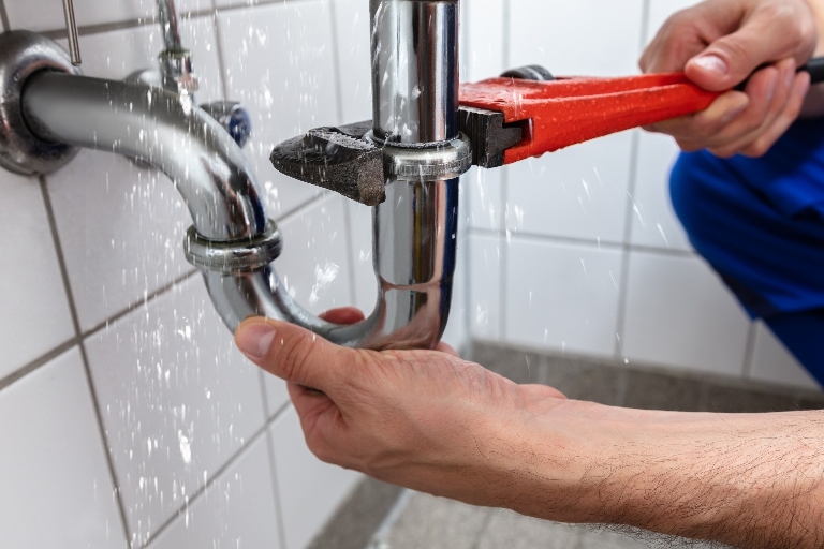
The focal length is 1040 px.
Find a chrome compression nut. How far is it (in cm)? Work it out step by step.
Location: (233, 251)
Edge pixels: (186, 254), (282, 248)
Apparent span = √((282 − 186)² + (254 − 248)²) = 96 px
Physical span ≈ 4.3 cm
Distance = focal length × physical span / apparent span = 1040 × 4.3 / 96 = 46.6 cm
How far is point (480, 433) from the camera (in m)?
0.516
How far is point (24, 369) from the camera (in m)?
0.477
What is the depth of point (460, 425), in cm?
51.3
